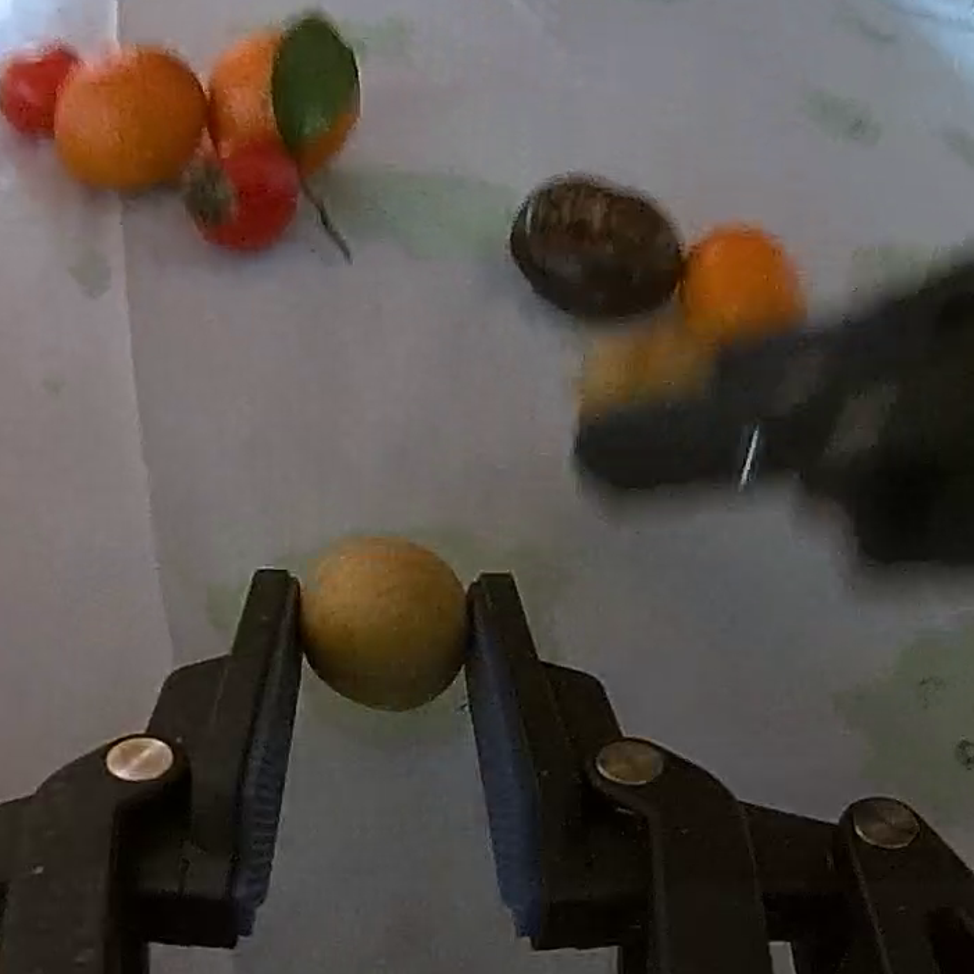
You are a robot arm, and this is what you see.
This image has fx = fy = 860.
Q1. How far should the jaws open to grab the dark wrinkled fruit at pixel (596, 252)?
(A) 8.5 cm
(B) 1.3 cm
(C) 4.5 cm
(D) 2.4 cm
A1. C

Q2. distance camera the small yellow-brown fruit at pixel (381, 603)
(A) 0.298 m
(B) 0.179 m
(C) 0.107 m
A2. C

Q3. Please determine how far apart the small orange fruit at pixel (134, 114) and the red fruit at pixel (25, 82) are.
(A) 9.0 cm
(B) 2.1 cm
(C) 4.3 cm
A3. C

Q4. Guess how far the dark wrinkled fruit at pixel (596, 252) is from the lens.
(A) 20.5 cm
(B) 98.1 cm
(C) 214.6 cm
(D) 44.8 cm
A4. A

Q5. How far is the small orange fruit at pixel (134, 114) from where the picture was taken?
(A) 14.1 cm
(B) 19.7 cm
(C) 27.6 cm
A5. B

